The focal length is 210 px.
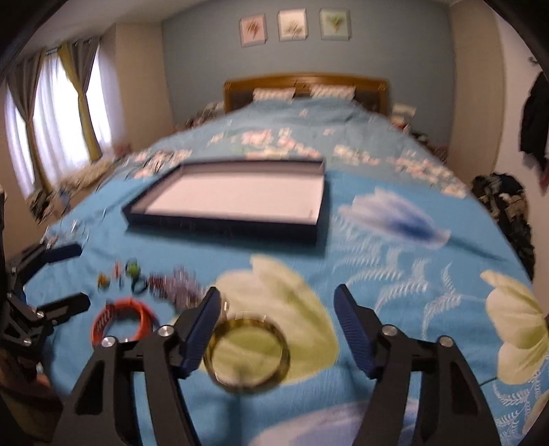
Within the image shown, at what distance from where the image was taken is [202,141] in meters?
1.018

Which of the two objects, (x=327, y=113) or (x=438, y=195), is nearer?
(x=438, y=195)

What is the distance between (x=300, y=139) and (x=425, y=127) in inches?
76.04

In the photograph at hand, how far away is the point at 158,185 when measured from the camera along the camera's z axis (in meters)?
0.345

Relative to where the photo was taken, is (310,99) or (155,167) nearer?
(155,167)

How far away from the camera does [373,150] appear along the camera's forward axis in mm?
790

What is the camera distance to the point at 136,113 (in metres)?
1.831

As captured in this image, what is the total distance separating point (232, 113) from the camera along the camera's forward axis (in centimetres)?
171.3

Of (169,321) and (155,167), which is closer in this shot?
(169,321)

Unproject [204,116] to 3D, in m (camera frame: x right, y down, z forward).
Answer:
(-0.914, -1.559, 2.275)

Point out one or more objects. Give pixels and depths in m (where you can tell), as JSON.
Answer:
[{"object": "empty tray", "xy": [237, 226], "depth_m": 0.225}, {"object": "bedspread", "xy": [395, 246], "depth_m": 0.208}, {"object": "gold bangle", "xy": [245, 355]}]

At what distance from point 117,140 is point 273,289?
2.965 meters

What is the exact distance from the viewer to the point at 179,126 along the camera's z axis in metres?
2.490

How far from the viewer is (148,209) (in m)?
0.318

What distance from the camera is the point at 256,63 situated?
1.758m

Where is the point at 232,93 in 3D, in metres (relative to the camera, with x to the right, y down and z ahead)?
(-0.505, -1.664, 1.986)

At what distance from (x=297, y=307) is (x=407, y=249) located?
0.142 m

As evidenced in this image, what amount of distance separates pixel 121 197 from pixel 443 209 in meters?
0.626
